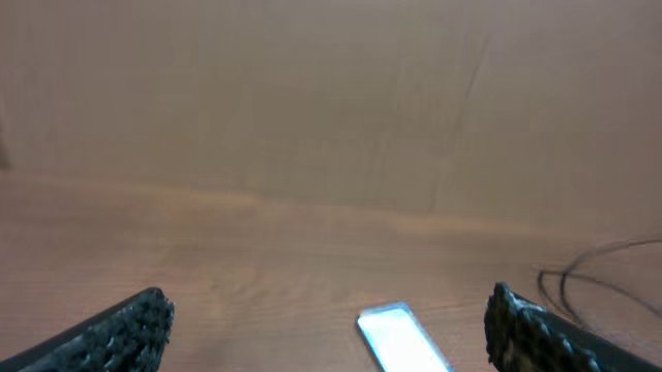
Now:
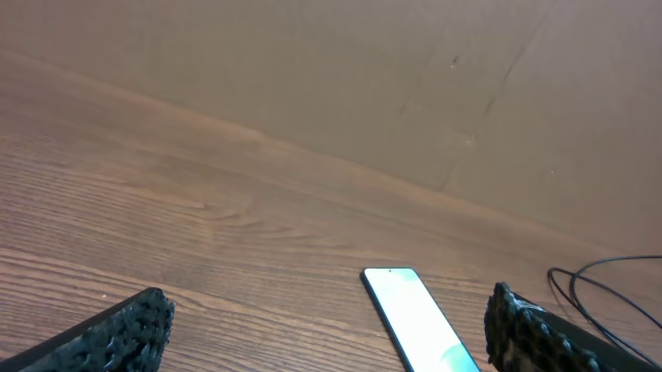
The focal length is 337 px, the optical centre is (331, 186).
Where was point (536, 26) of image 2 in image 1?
[480, 56]
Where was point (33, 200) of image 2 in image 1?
[72, 318]
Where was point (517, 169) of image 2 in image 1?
[496, 181]
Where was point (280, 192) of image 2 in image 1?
[278, 256]
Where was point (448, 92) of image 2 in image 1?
[415, 128]
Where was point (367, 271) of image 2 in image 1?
[360, 318]
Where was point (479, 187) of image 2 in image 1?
[464, 203]
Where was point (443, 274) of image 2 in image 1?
[433, 304]
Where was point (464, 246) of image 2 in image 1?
[454, 269]
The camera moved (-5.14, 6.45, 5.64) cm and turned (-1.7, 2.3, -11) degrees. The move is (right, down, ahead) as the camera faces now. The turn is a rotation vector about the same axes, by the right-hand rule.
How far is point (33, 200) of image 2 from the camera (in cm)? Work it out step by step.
Same point in image 1: (72, 318)
Lens distortion: small
Corrected for the turn = (72, 318) rotated by (1.7, -2.3, 11) degrees = (32, 257)
Disparity in y = 257 − 200 = 57 px
Pixels from centre = 257 − 186 = 71 px
Depth = (focal length × move down − pixels from centre × move ahead) ÷ disparity = (337 × 6.45 − 71 × 5.64) ÷ 57 = (2173.65 − 400.44) ÷ 57 = 1773.21 ÷ 57 = 31.1 cm
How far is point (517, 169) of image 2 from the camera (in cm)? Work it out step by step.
Same point in image 1: (496, 181)
Lens distortion: small
Corrected for the turn = (496, 181) rotated by (1.7, -2.3, 11) degrees = (478, 201)
Disparity in x = 478 − 517 = -39 px
Pixels from centre = 478 − 331 = 147 px
Depth = (focal length × move right − pixels from centre × move ahead) ÷ disparity = (337 × (-5.14) − 147 × 5.64) ÷ (-39) = (-1732.18 − 829.08) ÷ (-39) = -2561.26 ÷ (-39) = 65.7 cm
